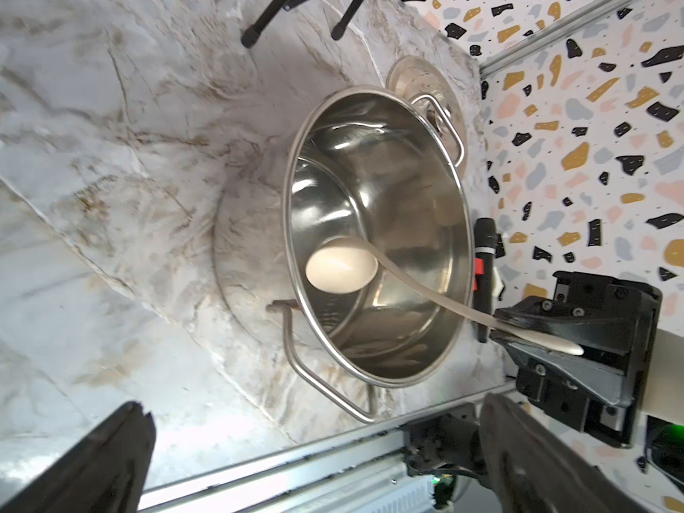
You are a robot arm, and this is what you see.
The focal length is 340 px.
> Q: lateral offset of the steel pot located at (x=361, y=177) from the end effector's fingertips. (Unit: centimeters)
right by 6 centimeters
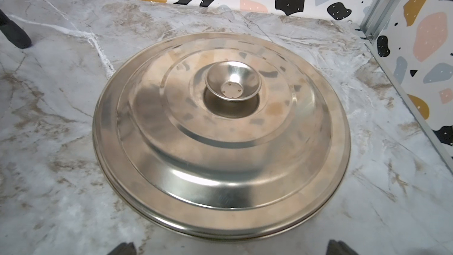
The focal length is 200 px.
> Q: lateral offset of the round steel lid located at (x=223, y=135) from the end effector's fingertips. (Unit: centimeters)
left by 1 centimeter
